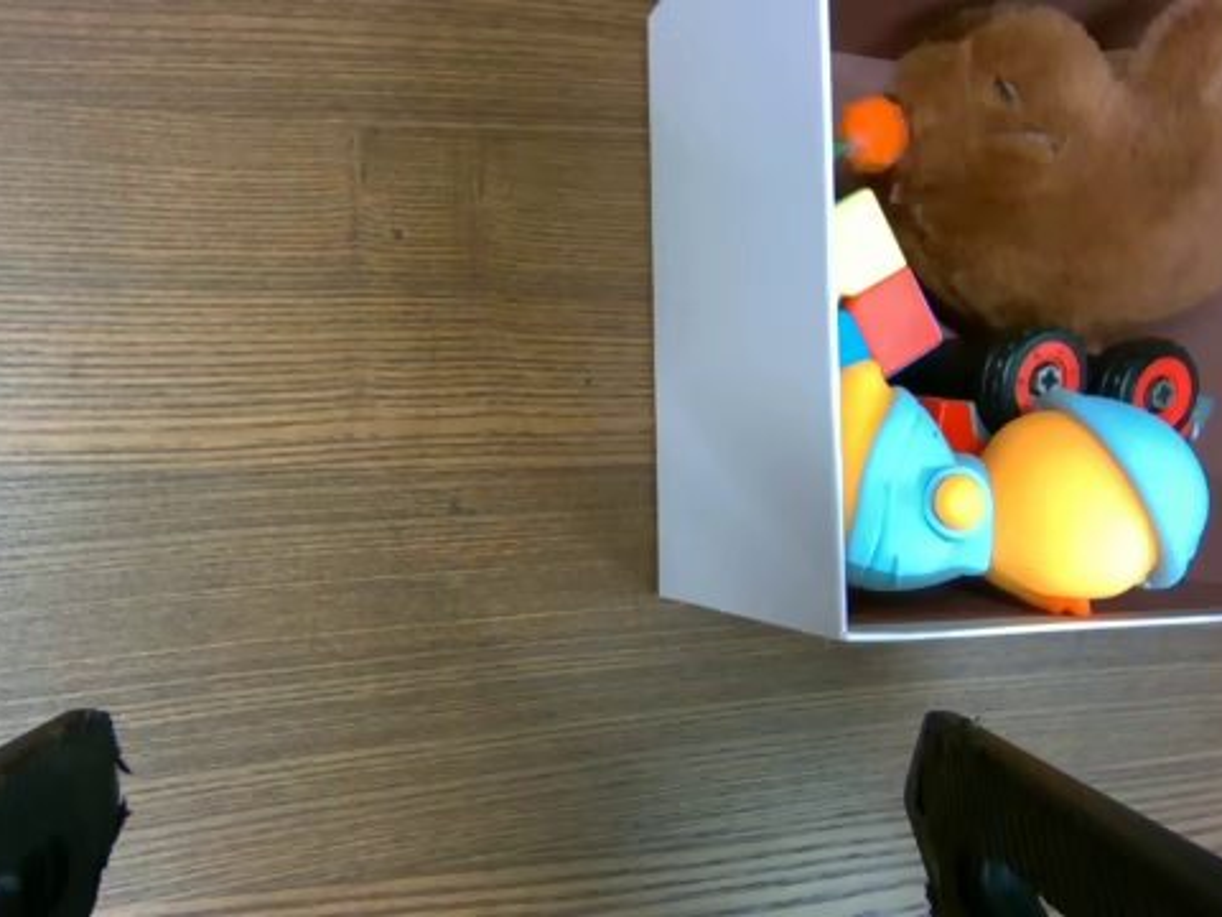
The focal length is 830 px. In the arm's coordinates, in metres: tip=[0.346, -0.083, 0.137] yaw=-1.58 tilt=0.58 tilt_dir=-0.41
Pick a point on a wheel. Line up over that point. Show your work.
Wheel: at (1146, 378)
Where the gripper would land: (386, 613)
Offset right in the image ≈ 0.206 m
Offset up in the image ≈ 0.068 m
Image right, in the arm's axes = (cos(yaw), sin(yaw)) = (cos(-1.58), sin(-1.58)) = (-0.009, -1.000)
Image up, in the arm's axes = (-sin(yaw), cos(yaw)) = (1.000, -0.009)
Move = offset right × image right + offset up × image up = 0.206 × (-0.009, -1.000) + 0.068 × (1.000, -0.009) = (0.066, -0.207) m
New position = tip + move = (0.346, -0.083) + (0.066, -0.207) = (0.412, -0.290) m
Distance to move = √(0.066² + (-0.207)²) = 0.217 m
Already lined up (within 0.02 m)? 0.217 ≥ 0.02, so no
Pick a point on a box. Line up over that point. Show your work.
Box: at (752, 77)
Where the gripper would land: (386, 613)
Offset right in the image ≈ 0.082 m
Offset up in the image ≈ 0.137 m
Image right, in the arm's axes = (cos(yaw), sin(yaw)) = (cos(-1.58), sin(-1.58)) = (-0.009, -1.000)
Image up, in the arm's axes = (-sin(yaw), cos(yaw)) = (1.000, -0.009)
Move = offset right × image right + offset up × image up = 0.082 × (-0.009, -1.000) + 0.137 × (1.000, -0.009) = (0.136, -0.083) m
New position = tip + move = (0.346, -0.083) + (0.136, -0.083) = (0.482, -0.166) m
Distance to move = √(0.136² + (-0.083)²) = 0.159 m
Already lined up (within 0.02 m)? 0.159 ≥ 0.02, so no
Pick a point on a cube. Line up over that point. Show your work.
Cube: at (892, 317)
Where the gripper would land: (386, 613)
Offset right in the image ≈ 0.133 m
Offset up in the image ≈ 0.084 m
Image right, in the arm's axes = (cos(yaw), sin(yaw)) = (cos(-1.58), sin(-1.58)) = (-0.009, -1.000)
Image up, in the arm's axes = (-sin(yaw), cos(yaw)) = (1.000, -0.009)
Move = offset right × image right + offset up × image up = 0.133 × (-0.009, -1.000) + 0.084 × (1.000, -0.009) = (0.083, -0.134) m
New position = tip + move = (0.346, -0.083) + (0.083, -0.134) = (0.429, -0.217) m
Distance to move = √(0.083² + (-0.134)²) = 0.158 m
Already lined up (within 0.02 m)? 0.158 ≥ 0.02, so no
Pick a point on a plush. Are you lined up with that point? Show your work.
Plush: at (1085, 177)
Where the gripper would land: (386, 613)
Offset right in the image ≈ 0.184 m
Offset up in the image ≈ 0.123 m
Image right, in the arm's axes = (cos(yaw), sin(yaw)) = (cos(-1.58), sin(-1.58)) = (-0.009, -1.000)
Image up, in the arm's axes = (-sin(yaw), cos(yaw)) = (1.000, -0.009)
Move = offset right × image right + offset up × image up = 0.184 × (-0.009, -1.000) + 0.123 × (1.000, -0.009) = (0.121, -0.185) m
New position = tip + move = (0.346, -0.083) + (0.121, -0.185) = (0.467, -0.268) m
Distance to move = √(0.121² + (-0.185)²) = 0.221 m
Lined up (within 0.02 m)? 0.221 ≥ 0.02, so no
